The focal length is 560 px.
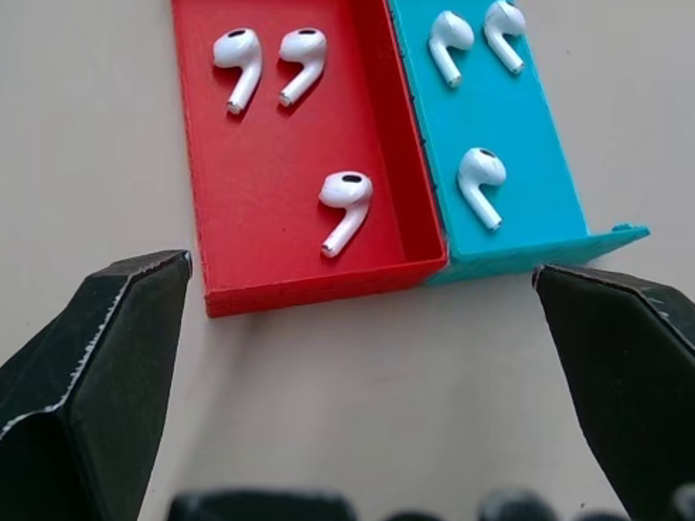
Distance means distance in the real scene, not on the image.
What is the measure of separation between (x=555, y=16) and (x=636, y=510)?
22.3cm

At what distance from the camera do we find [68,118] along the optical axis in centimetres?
18.7

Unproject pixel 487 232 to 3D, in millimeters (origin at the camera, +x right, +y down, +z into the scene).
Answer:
(50, -10, 203)

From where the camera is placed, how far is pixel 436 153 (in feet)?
0.682

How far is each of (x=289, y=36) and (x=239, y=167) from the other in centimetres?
5.3

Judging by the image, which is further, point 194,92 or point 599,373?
point 194,92

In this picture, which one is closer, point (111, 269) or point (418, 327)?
point (111, 269)

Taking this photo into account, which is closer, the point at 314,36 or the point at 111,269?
the point at 111,269

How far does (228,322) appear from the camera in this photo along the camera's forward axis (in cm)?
17.9

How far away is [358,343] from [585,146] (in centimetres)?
12.4

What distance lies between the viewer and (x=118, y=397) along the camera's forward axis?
0.067 m

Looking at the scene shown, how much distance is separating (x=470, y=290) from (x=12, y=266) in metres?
0.151

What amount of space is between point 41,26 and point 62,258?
0.295ft

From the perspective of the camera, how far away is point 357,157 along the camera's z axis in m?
0.201

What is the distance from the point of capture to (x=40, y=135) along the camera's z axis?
0.184m

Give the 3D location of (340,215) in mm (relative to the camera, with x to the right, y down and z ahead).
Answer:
(-2, -15, 193)

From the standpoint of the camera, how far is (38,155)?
0.182 metres

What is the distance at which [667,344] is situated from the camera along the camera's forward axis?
6.9 cm

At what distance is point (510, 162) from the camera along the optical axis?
21.3 cm

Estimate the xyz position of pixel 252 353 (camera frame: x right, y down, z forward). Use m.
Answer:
(-0.030, 0.029, 0.177)

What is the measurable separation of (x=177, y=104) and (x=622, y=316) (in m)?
0.168
